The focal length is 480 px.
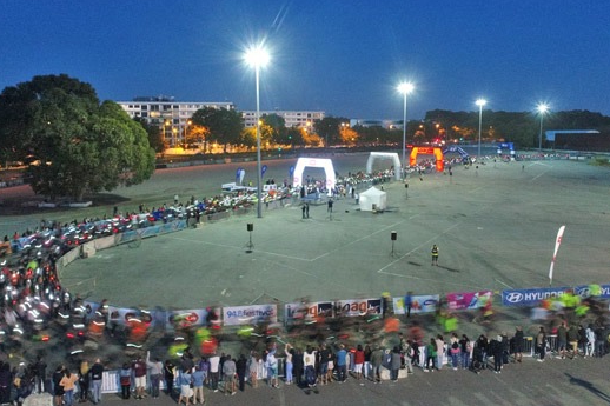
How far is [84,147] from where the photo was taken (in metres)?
40.0

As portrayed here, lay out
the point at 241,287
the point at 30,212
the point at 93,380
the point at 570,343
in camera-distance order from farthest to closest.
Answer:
the point at 30,212, the point at 241,287, the point at 570,343, the point at 93,380

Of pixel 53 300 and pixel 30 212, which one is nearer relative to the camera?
pixel 53 300

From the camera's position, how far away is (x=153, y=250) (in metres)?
26.6

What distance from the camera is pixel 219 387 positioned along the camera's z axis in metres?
12.1

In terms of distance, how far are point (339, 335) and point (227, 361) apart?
3.93 metres

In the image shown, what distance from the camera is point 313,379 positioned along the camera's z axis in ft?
39.9

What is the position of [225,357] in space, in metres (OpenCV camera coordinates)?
(-1.98, 3.83, 12.01)

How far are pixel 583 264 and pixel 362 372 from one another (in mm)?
16067

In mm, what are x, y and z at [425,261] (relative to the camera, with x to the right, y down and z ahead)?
(5954, 2898, 23690)

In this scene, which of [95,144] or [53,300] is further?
[95,144]

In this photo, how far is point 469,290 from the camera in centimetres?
1956

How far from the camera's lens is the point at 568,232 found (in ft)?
101

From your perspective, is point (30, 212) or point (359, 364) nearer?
point (359, 364)

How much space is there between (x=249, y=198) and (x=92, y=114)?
1611 cm

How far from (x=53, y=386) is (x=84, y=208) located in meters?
32.5

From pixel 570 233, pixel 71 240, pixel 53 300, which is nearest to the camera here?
pixel 53 300

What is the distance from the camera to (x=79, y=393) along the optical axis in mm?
11536

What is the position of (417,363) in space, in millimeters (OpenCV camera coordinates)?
(3086, 4390, 13246)

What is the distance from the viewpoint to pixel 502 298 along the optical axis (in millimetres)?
17276

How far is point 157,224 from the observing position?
31020 millimetres

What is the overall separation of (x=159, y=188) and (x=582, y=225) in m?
41.6

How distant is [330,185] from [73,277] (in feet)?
87.3
